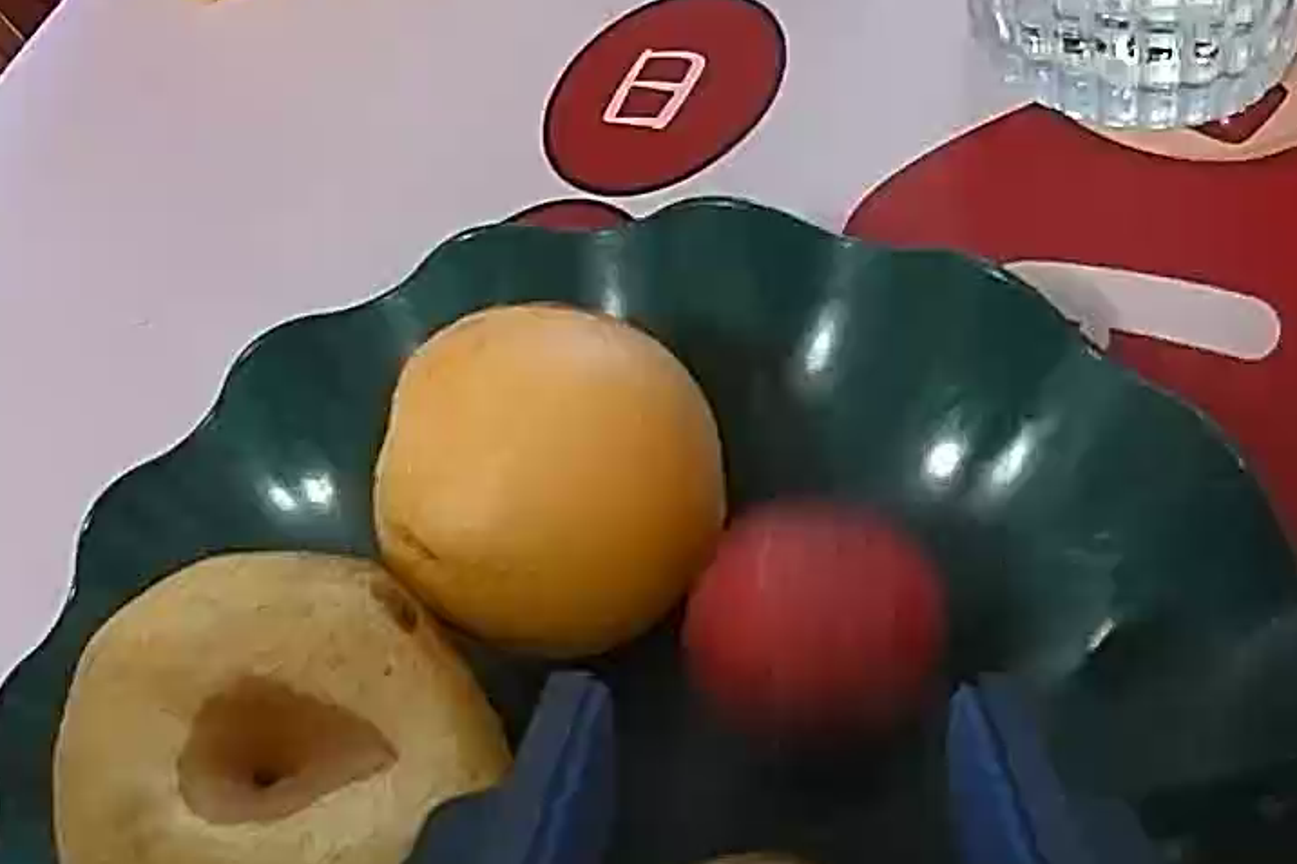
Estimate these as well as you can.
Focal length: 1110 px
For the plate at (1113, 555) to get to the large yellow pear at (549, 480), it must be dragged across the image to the left.
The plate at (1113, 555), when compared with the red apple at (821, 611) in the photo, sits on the right.
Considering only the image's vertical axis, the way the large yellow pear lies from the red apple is up.
